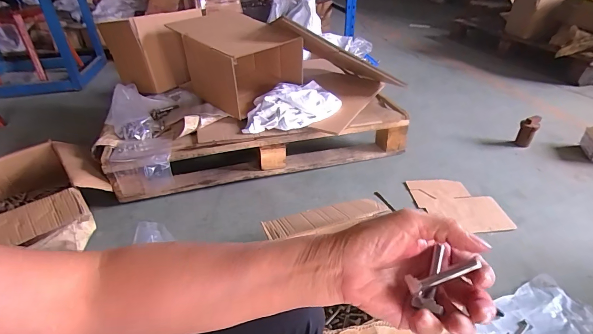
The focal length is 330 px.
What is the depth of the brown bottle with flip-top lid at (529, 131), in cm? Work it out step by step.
Edge pixels: (533, 115), (523, 147)
Actual span ≈ 13.8 cm
Apparent span = √((533 − 523)² + (147 − 115)²) = 34 px
Distance = focal length × actual span ÷ apparent span = 330 × 13.8 ÷ 34 = 133.9 cm
